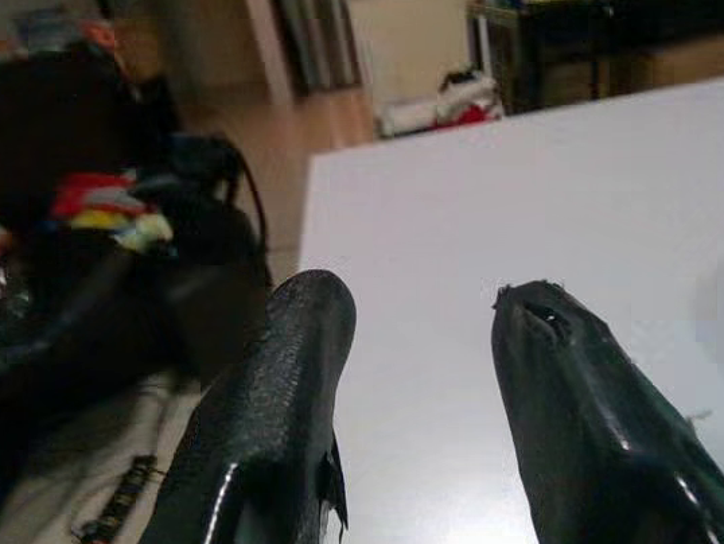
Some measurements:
**Question:** i need the depth for the surface at (530, 333)
Roughly is fine. Don't use digits.
**Answer:** three inches

**Question:** How far away does the surface at (10, 354) sit from the point where this was shot? Roughly is fine. Don't use digits.
**Answer:** thirty-eight inches

**Question:** Estimate, in the real 3D scene, the distance from the surface at (489, 226) to the surface at (233, 369). Roughly is fine. Don't use digits.
**Answer:** sixteen inches

**Question:** Is it the surface at (250, 380) or the surface at (489, 226) that's farther from the camera?
**Answer:** the surface at (489, 226)

**Question:** distance from camera to the surface at (233, 369)? Roughly is fine. Don't use digits.
**Answer:** three inches

**Question:** Nearer to camera: the surface at (120, 243), or the surface at (594, 435)?
**Answer:** the surface at (594, 435)

**Question:** Distance of the surface at (250, 380) relative to the surface at (120, 243)? Roughly is fine. Don't use digits.
**Answer:** forty-seven inches

**Question:** From the surface at (10, 354), how far is the surface at (530, 333)? Roughly is fine. Don't use digits.
**Answer:** forty-three inches

